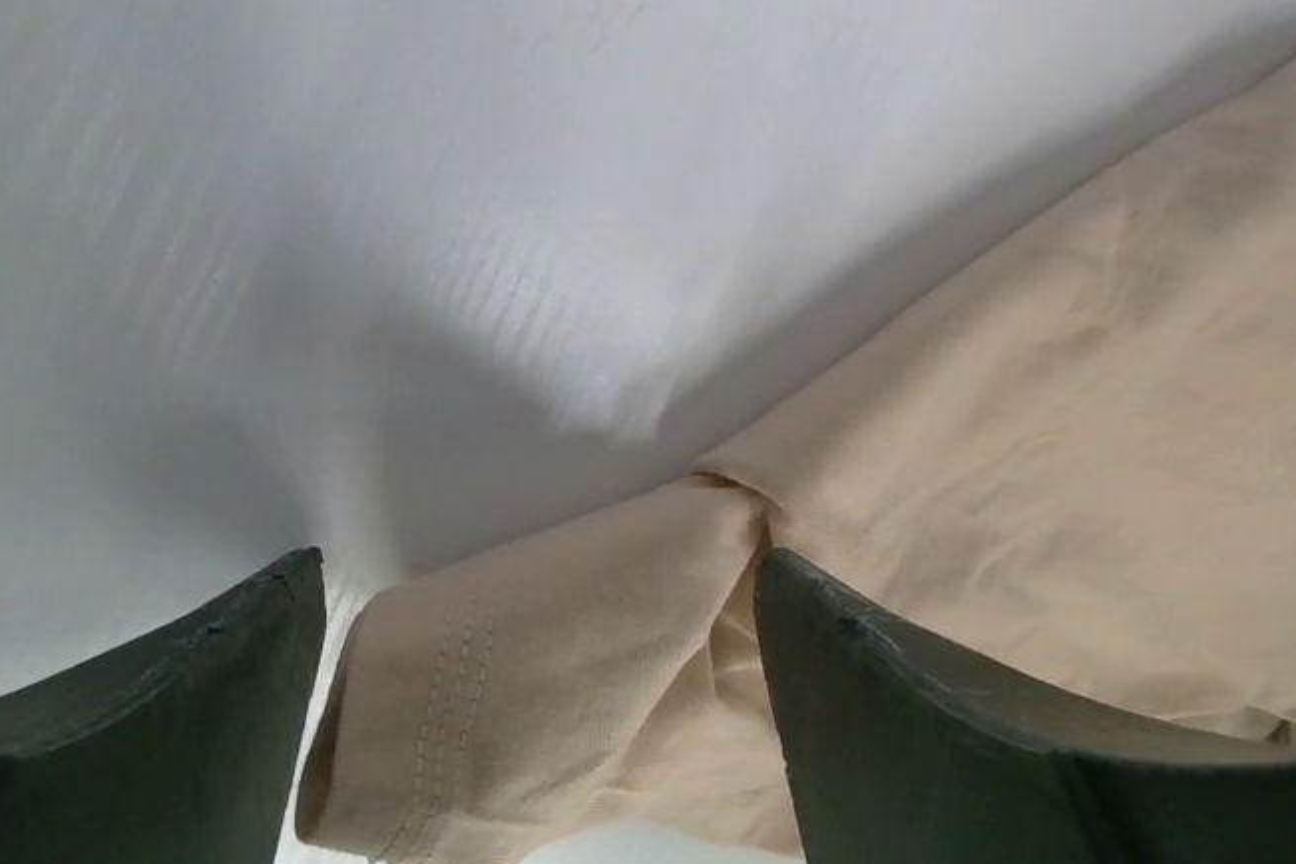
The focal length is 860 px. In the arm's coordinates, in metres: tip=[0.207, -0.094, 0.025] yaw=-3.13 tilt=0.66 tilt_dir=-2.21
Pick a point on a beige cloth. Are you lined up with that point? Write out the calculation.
Beige cloth: at (1076, 466)
Going straight down, the gripper lands at: (536, 572)
Offset right in the picture ~ 0.143 m
Offset up in the picture ~ -0.004 m
Picture right, in the arm's axes = (cos(yaw), sin(yaw)) = (cos(-3.13), sin(-3.13)) = (-1.000, -0.012)
Picture up, in the arm's axes = (-sin(yaw), cos(yaw)) = (0.012, -1.000)
Move = offset right * picture right + offset up * picture up = 0.143 * (-1.000, -0.012) + (-0.004) * (0.012, -1.000) = (-0.143, 0.002) m
Target = tip + move = (0.207, -0.094) + (-0.143, 0.002) = (0.064, -0.092) m
Distance to move = sqrt((-0.143)**2 + 0.002**2) = 0.143 m
Lined up (within 0.02 m)? 0.143 >= 0.02, so no
